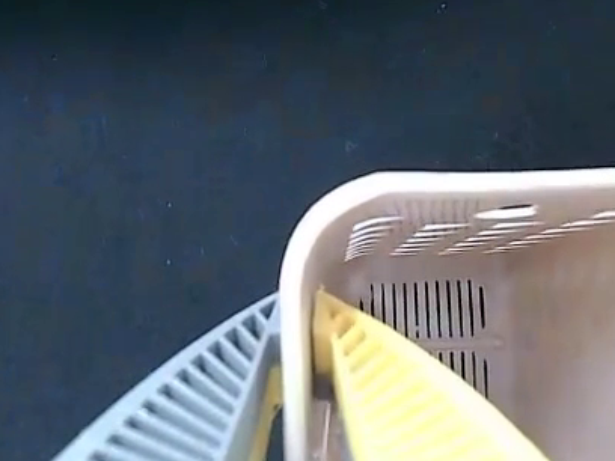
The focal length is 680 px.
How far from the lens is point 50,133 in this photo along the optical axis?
245 millimetres

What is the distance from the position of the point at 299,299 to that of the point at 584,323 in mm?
100

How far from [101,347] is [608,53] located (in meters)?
0.208

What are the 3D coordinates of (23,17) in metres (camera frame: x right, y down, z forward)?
(-0.101, -0.076, 0.248)

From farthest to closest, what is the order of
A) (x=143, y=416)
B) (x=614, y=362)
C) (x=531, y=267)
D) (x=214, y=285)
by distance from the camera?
(x=214, y=285) > (x=531, y=267) > (x=614, y=362) > (x=143, y=416)

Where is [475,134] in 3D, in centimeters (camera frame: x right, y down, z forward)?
(6.1, -3.4, 24.4)

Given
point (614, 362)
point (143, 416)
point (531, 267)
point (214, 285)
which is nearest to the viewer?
point (143, 416)

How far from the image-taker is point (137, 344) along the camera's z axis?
239 millimetres

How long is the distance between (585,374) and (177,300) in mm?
133

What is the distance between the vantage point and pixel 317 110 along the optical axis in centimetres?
24.4

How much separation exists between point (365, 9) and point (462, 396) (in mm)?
181

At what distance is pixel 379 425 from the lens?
9.7cm

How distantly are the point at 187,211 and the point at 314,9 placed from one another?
86 millimetres

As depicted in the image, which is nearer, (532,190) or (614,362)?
(532,190)

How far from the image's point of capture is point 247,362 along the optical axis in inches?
4.35

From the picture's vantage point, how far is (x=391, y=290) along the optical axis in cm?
22.2

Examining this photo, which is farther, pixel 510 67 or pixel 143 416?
pixel 510 67

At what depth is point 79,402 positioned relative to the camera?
238 mm

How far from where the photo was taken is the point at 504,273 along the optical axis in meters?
0.217

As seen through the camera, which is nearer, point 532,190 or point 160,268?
point 532,190

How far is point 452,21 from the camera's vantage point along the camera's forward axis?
246mm

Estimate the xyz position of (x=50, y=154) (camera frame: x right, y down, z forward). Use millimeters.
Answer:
(-90, -27, 244)

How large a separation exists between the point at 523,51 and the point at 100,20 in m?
0.154
